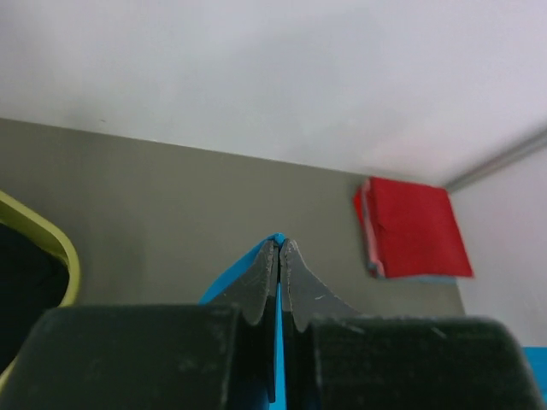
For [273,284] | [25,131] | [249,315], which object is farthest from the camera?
[25,131]

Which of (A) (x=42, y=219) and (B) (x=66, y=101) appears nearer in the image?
(A) (x=42, y=219)

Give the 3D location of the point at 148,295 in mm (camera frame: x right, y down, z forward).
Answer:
(-209, 146, 535)

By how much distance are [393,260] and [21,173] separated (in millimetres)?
694

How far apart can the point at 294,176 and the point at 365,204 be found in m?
0.17

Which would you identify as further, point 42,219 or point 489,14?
point 489,14

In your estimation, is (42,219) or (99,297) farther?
(99,297)

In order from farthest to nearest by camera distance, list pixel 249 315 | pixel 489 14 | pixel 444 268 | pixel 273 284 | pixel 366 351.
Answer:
1. pixel 444 268
2. pixel 489 14
3. pixel 273 284
4. pixel 249 315
5. pixel 366 351

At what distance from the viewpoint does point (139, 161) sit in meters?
0.62

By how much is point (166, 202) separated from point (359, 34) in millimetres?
420

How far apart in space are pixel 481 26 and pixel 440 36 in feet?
0.18

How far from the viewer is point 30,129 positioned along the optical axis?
56.3 cm

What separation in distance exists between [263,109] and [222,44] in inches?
5.96

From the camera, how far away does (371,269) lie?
0.71 meters

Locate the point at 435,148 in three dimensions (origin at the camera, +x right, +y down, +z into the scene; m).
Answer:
(0.359, -0.131, 0.756)

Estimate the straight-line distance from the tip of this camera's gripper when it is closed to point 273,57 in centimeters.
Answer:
40.9

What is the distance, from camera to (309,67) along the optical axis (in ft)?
1.66

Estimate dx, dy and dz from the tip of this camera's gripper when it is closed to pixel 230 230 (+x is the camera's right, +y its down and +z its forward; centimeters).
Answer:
(-9.2, 2.8, 48.9)

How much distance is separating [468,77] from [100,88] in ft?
1.96

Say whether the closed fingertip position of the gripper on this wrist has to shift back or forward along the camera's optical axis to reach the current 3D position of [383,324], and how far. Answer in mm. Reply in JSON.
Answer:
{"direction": "back", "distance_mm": 116}

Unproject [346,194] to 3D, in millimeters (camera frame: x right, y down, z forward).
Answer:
(163, -27, 796)

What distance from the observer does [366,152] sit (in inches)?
29.44

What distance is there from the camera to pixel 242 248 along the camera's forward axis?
0.63m

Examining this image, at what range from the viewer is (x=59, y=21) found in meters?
0.41

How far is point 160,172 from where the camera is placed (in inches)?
24.74

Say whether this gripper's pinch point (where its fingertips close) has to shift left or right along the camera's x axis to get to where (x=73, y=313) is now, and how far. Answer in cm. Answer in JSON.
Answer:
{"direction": "left", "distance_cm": 2.2}

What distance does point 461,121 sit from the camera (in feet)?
2.19
